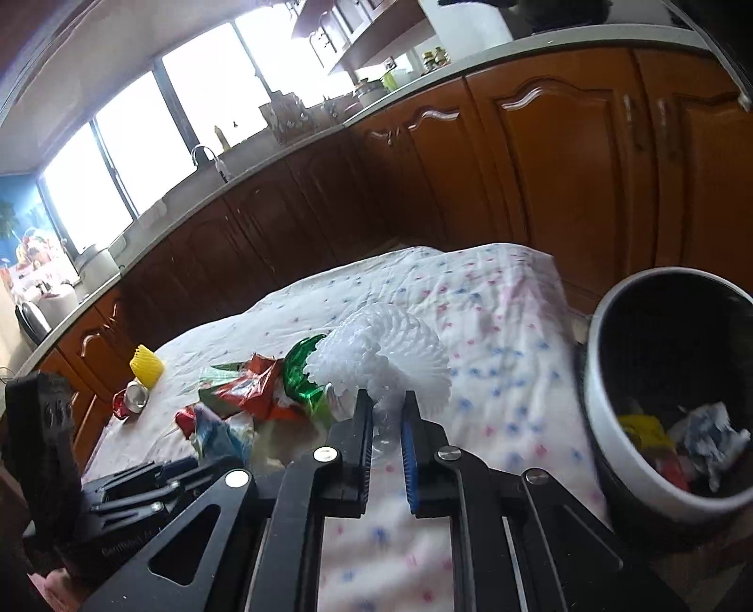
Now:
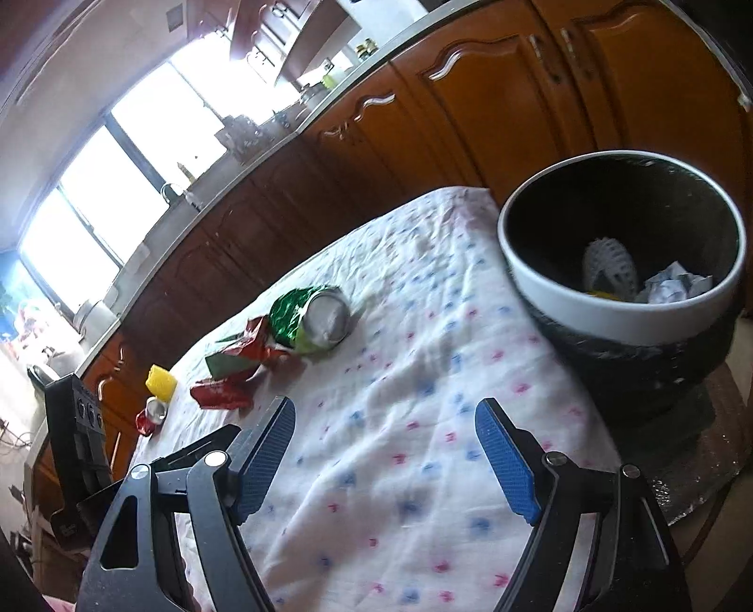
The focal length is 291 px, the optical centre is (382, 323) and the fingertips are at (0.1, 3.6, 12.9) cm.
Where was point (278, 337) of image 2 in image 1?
[290, 390]
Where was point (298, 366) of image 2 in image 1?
[309, 429]
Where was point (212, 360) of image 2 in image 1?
[206, 395]
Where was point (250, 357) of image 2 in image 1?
[254, 412]
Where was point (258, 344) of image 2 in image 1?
[265, 400]
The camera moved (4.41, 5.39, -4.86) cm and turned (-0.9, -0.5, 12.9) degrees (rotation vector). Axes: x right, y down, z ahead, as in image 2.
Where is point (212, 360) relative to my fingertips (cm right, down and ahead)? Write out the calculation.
Match in image 1: (206, 395)
Lens distortion: too large to triangulate
Depth ≈ 26.4 cm
Right of the camera ≈ -17.7 cm
Down from the camera ≈ 3.9 cm
From the fingertips = (right, down, depth) - fingertips = (-17.7, 3.9, 26.4) - (0.1, 3.6, 12.9) = (-17.8, 0.3, 13.5) cm
Between the fingers? no
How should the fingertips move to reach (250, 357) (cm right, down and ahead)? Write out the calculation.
Match in image 1: (254, 412)
Lens distortion: too large to triangulate
Depth ≈ 25.2 cm
Right of the camera ≈ -12.4 cm
Down from the camera ≈ 3.2 cm
From the fingertips = (right, down, depth) - fingertips = (-12.4, 3.2, 25.2) - (0.1, 3.6, 12.9) = (-12.5, -0.4, 12.3) cm
Between the fingers? no
